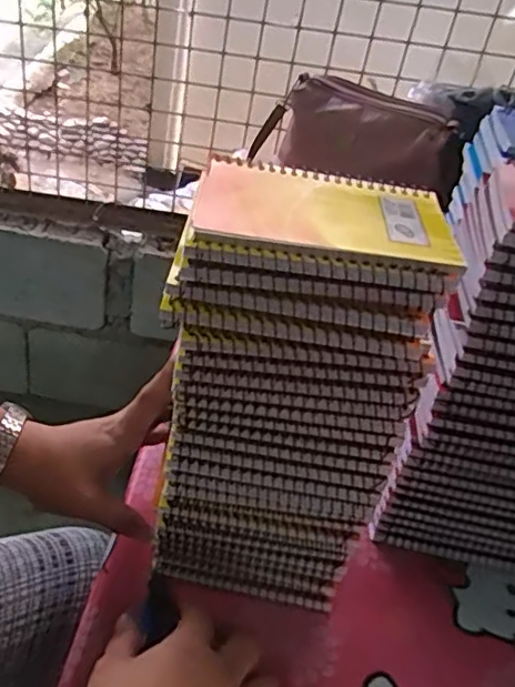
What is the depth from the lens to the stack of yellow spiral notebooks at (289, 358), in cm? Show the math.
Opposite edges: (343, 177), (208, 588)
Physical size parallel to the image plane ≈ 27.4 cm
Apparent size = √((343 - 208)² + (588 - 177)²) = 433 px
Focal length ≈ 640 px
Distance from the camera = focal length · physical size / apparent size = 640 · 27.4 / 433 = 40.5 cm
